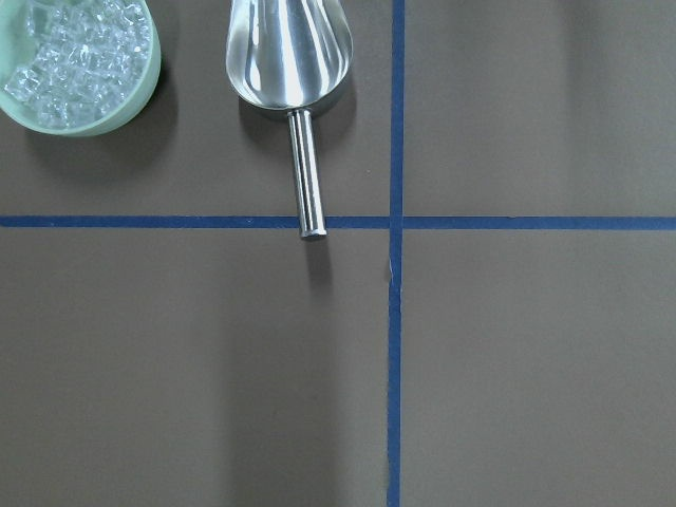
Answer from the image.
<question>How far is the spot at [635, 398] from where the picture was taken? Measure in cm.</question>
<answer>36.1 centimeters</answer>
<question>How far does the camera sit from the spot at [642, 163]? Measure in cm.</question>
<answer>37.4 centimeters</answer>
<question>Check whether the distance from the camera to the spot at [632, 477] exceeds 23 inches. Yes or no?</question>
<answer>No</answer>
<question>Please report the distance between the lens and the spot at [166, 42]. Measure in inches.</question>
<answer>16.3 inches</answer>
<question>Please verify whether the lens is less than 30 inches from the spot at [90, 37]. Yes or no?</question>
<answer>Yes</answer>
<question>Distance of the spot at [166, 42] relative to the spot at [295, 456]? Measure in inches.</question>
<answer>14.0 inches</answer>
